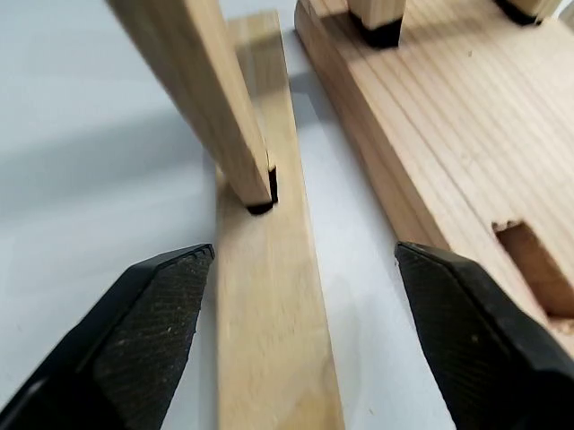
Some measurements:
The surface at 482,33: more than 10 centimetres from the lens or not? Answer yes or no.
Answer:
Yes.
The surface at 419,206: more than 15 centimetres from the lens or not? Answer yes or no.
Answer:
No.
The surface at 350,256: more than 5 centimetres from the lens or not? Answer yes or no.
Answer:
Yes.
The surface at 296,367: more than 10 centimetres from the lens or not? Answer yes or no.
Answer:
No.
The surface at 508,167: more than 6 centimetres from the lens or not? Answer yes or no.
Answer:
Yes.
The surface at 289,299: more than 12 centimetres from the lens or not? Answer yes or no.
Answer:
No.
